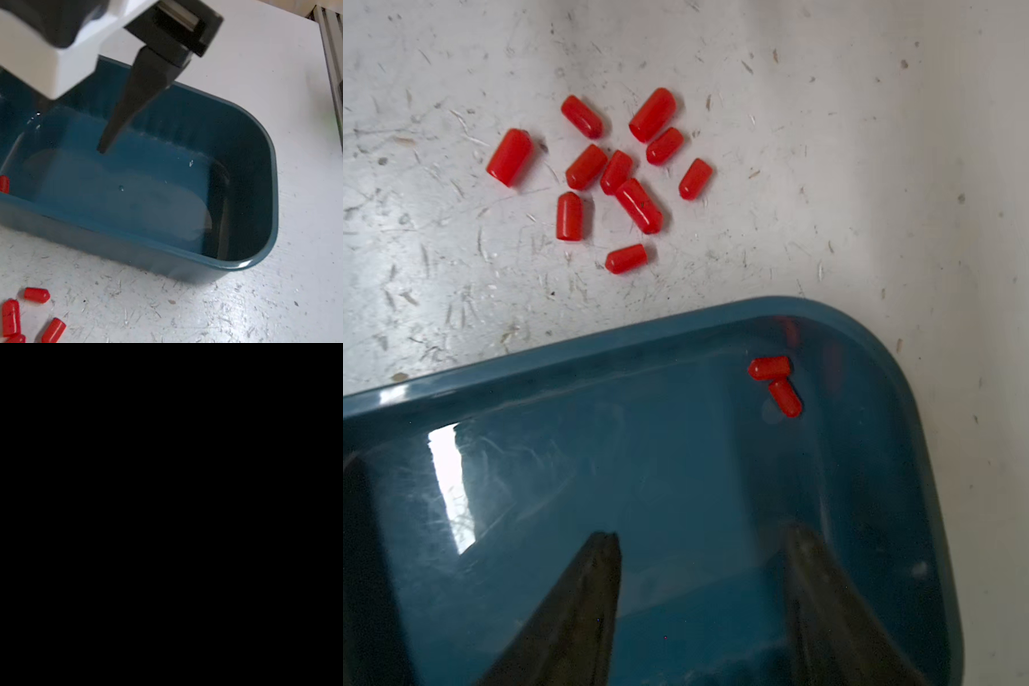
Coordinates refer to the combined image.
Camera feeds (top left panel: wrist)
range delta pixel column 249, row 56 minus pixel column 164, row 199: 194 millimeters
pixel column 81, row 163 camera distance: 314 millimeters
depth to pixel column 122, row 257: 261 millimeters
